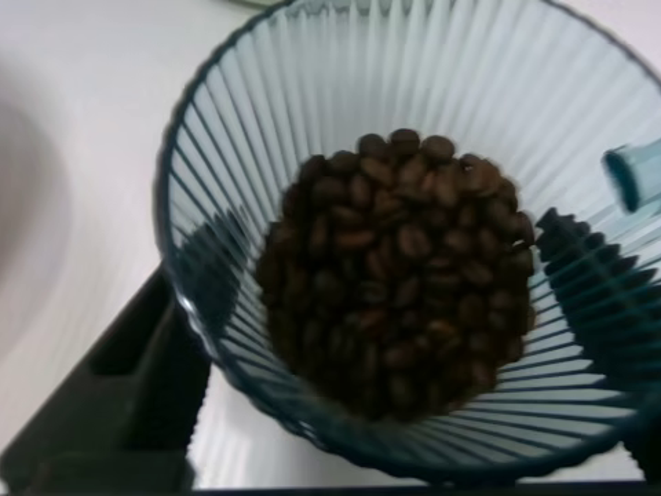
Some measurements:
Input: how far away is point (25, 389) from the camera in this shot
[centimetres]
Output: About 15.7cm from the camera.
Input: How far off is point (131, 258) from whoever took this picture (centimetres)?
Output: Somewhere near 17.4cm.
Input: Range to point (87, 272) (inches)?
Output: Point (87, 272) sits about 6.8in away.
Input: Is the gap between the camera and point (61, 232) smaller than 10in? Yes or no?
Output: yes
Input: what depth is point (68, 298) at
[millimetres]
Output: Around 169mm.
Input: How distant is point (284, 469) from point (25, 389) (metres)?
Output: Just about 0.093m.
